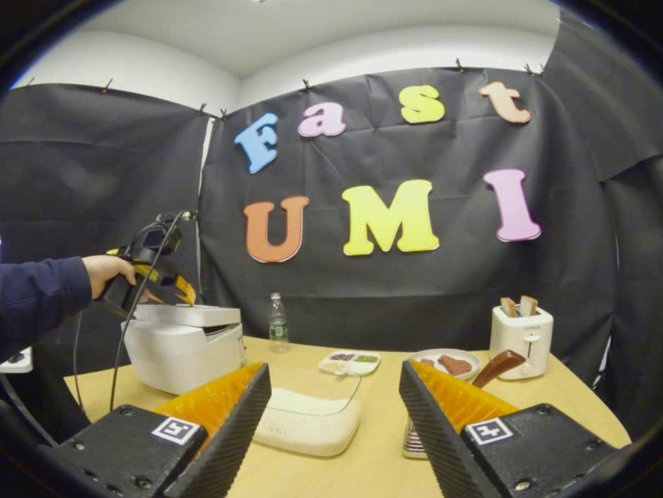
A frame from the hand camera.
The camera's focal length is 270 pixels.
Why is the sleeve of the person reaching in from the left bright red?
The sleeve is not bright red; it is dark navy blue.
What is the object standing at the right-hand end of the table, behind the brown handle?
It is a toaster with slices of bread protruding from the top.
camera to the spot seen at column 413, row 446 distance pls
9.9 inches
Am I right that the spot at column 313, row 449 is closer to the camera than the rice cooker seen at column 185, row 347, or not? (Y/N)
Y
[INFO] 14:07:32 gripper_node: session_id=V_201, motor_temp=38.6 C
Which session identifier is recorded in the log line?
The session identifier recorded in the log line is V_201.
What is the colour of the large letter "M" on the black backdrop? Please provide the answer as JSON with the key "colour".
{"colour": "yellow"}
